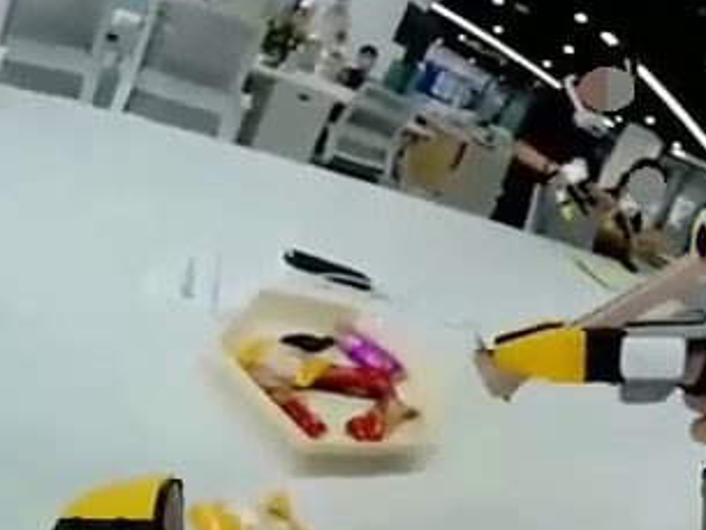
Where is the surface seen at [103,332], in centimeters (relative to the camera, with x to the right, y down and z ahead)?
(-20.9, 5.5, 36.8)

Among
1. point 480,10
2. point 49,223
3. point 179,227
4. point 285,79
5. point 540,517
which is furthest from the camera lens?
point 480,10

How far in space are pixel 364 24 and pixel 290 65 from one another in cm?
221.1

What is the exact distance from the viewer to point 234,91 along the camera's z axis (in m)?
1.72

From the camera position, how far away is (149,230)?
544 millimetres

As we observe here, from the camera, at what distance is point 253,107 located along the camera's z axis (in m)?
2.75

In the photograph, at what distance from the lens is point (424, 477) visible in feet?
1.22

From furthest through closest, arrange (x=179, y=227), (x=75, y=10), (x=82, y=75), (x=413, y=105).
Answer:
1. (x=413, y=105)
2. (x=82, y=75)
3. (x=75, y=10)
4. (x=179, y=227)

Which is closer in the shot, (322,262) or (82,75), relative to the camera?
(322,262)

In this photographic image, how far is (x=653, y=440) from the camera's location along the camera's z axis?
55.9 centimetres

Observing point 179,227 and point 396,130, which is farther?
point 396,130

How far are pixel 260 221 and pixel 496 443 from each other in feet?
1.46

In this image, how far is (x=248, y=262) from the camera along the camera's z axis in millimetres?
582

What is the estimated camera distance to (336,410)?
0.40 metres

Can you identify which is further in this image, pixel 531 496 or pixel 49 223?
pixel 49 223

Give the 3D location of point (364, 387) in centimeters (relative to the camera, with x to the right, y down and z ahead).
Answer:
(0.8, 10.9, 42.9)

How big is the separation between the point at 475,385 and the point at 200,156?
0.62 meters

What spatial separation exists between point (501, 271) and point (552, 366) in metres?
0.78

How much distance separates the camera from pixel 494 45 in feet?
15.49

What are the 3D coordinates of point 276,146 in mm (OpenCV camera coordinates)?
(-461, -683, 2812)

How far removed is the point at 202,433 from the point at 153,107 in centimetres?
163.6

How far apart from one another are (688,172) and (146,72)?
503.4 cm

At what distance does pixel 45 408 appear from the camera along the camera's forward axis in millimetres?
275
